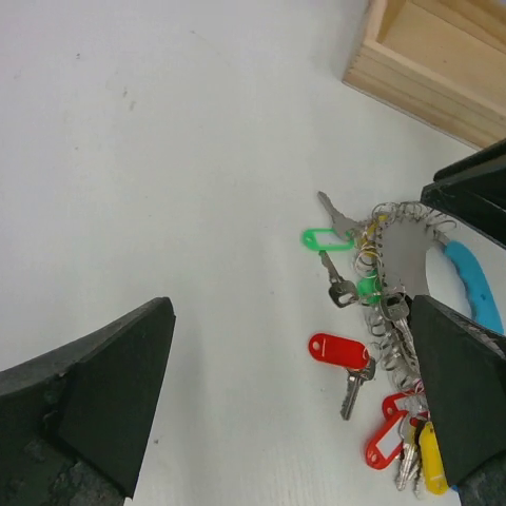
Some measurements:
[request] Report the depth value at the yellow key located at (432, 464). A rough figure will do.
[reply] The estimated depth of the yellow key located at (432, 464) from the camera is 286 mm.
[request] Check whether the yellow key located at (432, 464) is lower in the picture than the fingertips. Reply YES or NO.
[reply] YES.
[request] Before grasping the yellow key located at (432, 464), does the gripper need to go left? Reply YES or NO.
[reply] NO
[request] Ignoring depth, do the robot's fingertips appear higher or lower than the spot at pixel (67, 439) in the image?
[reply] The robot's fingertips are higher in the image.
